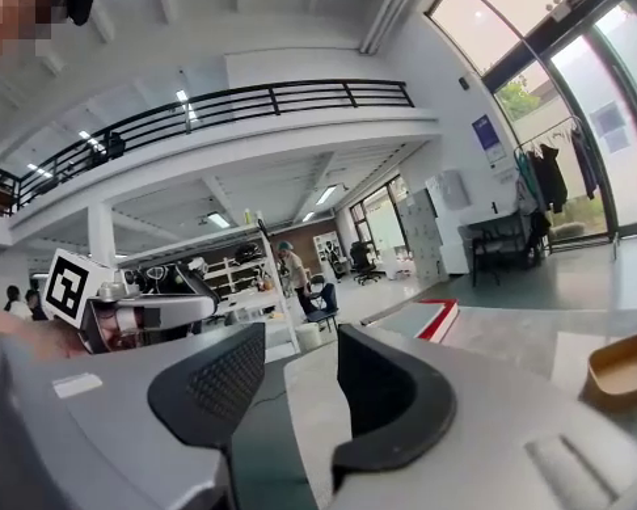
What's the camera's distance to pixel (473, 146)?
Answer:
The camera is 2.367 m from pixel (473, 146).
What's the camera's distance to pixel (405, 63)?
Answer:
The camera is 2.618 m from pixel (405, 63).
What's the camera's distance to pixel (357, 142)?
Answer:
The camera is 2.493 m from pixel (357, 142).
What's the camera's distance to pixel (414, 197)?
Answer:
The camera is 3.465 m from pixel (414, 197).
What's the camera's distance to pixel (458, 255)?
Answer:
The camera is 2.901 m from pixel (458, 255).
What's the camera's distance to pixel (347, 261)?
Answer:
The camera is 5.831 m from pixel (347, 261).
